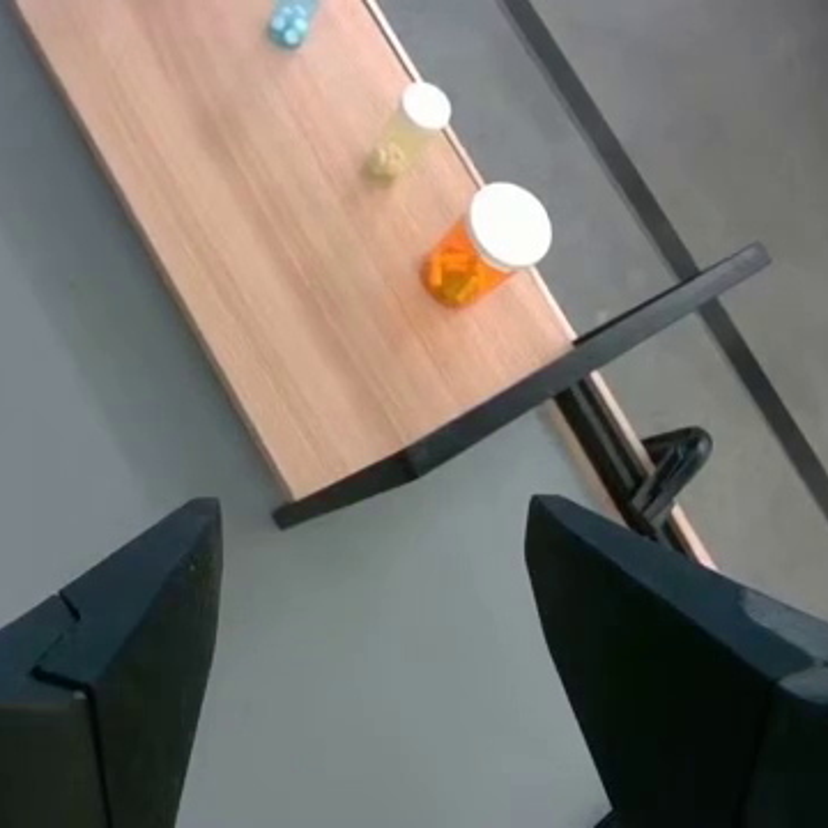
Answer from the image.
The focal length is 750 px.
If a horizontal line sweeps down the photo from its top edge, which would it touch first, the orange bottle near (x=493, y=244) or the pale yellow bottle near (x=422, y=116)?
the pale yellow bottle

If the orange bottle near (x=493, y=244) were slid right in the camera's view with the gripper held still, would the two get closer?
no

